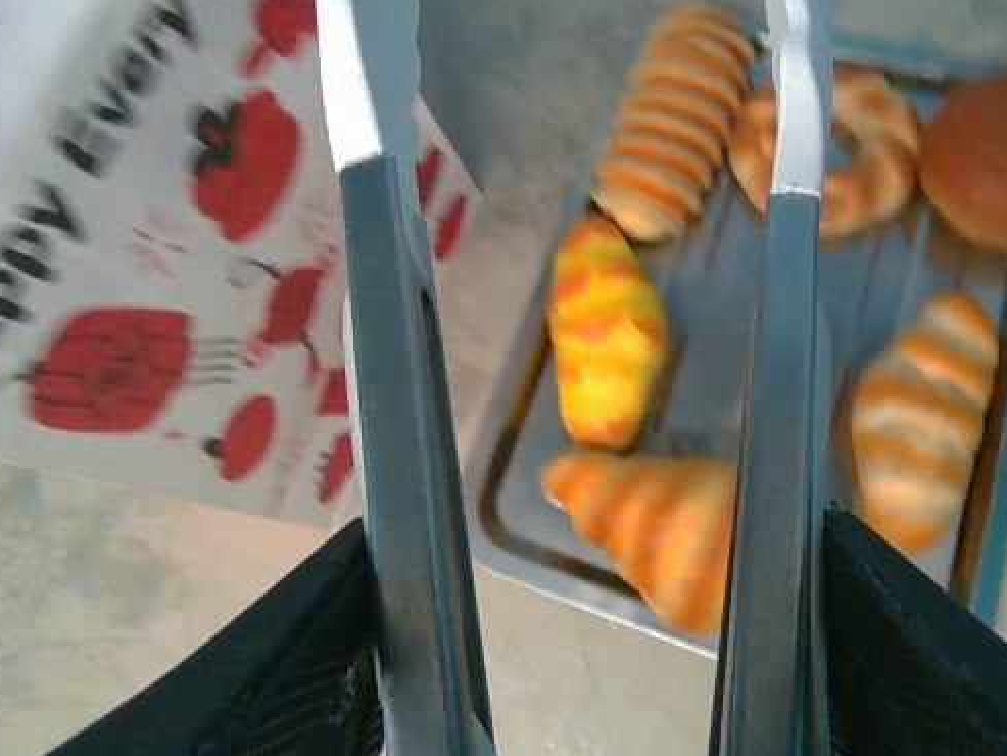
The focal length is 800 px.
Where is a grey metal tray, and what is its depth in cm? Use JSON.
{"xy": [883, 274], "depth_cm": 43.3}
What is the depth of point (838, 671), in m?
0.083
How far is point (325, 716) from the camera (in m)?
0.076
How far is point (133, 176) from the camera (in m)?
0.250
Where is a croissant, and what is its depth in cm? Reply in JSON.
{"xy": [924, 393], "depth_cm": 37.2}
